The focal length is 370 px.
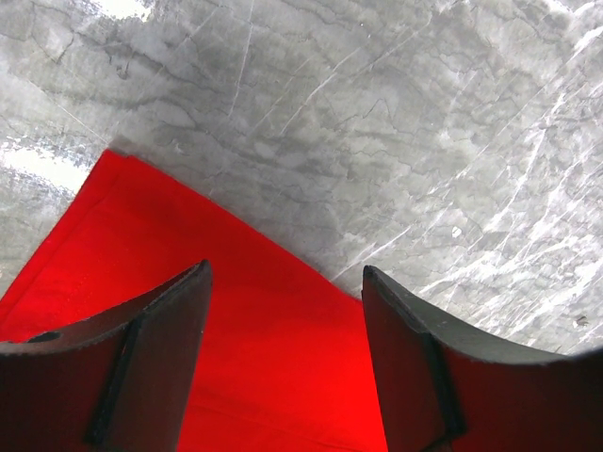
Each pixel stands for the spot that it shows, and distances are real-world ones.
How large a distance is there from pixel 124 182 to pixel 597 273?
1.087 ft

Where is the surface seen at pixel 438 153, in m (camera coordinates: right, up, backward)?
(0.072, 0.039, -0.190)

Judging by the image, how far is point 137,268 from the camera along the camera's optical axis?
0.162 metres

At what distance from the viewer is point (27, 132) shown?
13.2 centimetres

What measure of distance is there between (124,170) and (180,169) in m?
0.021

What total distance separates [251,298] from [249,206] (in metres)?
0.049

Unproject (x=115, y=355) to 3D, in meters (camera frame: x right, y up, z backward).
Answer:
(-0.038, -0.026, -0.075)

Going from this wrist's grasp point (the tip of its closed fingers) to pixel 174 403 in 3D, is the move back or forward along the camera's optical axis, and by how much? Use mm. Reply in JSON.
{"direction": "back", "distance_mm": 39}

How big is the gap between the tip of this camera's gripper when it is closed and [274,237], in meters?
0.035

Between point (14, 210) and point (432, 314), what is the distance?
155 mm

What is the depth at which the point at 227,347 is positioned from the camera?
0.640ft

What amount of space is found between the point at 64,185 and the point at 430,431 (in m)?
0.149

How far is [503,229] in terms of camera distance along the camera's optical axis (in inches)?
8.97

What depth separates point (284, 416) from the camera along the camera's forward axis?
0.232m

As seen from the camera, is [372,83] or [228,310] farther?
[228,310]

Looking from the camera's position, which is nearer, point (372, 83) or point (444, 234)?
point (372, 83)

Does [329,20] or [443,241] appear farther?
[443,241]

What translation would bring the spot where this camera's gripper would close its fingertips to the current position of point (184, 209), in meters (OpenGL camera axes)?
(-0.044, 0.026, -0.008)

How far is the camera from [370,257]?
0.205 m

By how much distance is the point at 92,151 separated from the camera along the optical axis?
14.1 cm

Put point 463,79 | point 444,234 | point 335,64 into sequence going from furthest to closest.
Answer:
point 444,234, point 463,79, point 335,64

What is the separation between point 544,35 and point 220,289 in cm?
20.3

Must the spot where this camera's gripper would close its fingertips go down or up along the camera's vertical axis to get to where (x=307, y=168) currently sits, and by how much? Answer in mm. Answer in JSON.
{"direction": "up", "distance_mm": 46}

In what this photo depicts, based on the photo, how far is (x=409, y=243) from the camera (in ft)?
0.686

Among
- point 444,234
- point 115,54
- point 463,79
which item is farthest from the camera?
point 444,234

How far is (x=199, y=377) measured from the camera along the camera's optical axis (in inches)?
7.74

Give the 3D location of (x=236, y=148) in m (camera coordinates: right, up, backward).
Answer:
(-0.027, 0.034, -0.158)
